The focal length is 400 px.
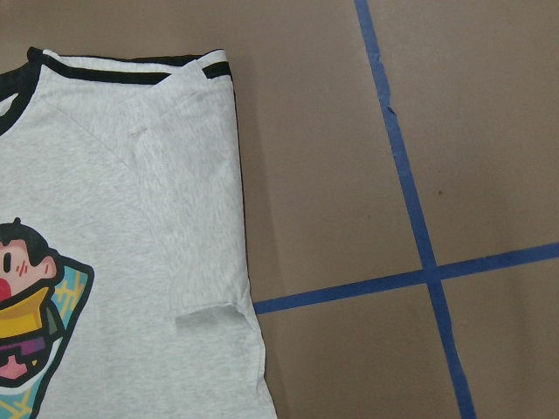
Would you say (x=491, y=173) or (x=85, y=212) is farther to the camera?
(x=85, y=212)

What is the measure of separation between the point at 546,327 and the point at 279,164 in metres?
0.225

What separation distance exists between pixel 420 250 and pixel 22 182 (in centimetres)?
38.3

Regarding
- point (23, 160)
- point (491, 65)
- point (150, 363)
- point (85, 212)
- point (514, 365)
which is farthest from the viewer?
point (23, 160)

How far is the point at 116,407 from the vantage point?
346 millimetres

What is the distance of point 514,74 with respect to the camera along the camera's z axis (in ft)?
0.979

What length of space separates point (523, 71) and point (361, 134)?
0.411 feet

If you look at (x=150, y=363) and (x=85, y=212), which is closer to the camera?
(x=150, y=363)

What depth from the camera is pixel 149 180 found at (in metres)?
0.362

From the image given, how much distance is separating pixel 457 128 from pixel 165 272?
26.4cm

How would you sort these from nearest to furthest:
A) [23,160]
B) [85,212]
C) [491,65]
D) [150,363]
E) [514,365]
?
[514,365] → [491,65] → [150,363] → [85,212] → [23,160]

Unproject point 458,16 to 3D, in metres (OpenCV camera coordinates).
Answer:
(0.139, -0.150, 0.315)

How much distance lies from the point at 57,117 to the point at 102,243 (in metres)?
0.141

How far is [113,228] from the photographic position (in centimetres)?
36.9

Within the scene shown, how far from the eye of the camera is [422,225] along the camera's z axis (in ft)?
0.987

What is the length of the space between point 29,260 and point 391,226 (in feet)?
1.115

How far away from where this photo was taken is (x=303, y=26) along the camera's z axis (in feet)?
1.146

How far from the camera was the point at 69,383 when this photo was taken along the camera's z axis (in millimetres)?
361

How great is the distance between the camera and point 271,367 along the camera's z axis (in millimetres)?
317

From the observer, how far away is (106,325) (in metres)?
0.358

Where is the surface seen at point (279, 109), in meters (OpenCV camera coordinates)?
(-0.001, -0.084, 0.344)

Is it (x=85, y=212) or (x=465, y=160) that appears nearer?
(x=465, y=160)

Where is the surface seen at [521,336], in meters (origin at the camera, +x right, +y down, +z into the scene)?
(0.164, 0.087, 0.274)
